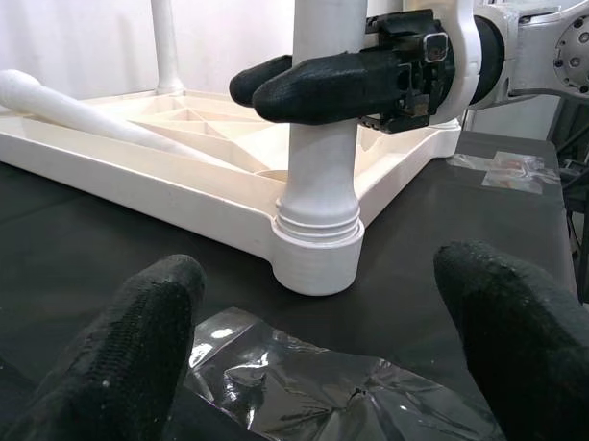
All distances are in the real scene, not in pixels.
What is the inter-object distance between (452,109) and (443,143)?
0.934ft

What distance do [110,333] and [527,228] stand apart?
0.37 metres

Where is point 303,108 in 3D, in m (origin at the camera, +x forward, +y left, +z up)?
(0.176, -0.004, 0.050)

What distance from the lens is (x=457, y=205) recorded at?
383 mm

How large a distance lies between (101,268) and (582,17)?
1.059 feet

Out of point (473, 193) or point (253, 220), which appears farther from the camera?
point (473, 193)

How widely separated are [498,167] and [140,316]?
0.51m

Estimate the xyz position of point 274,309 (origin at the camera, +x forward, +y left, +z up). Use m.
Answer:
(0.231, 0.012, -0.053)

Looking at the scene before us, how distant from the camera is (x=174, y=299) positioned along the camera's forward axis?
0.08 meters

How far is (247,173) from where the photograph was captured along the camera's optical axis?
0.926 feet

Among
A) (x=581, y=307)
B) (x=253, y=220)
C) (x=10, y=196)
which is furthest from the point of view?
(x=10, y=196)

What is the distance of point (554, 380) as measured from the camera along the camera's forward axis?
0.06m

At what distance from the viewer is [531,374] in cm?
6.5

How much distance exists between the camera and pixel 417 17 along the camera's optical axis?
0.19 metres

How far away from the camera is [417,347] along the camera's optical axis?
0.685ft

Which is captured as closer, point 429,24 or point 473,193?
point 429,24

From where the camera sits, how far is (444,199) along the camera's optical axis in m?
0.39
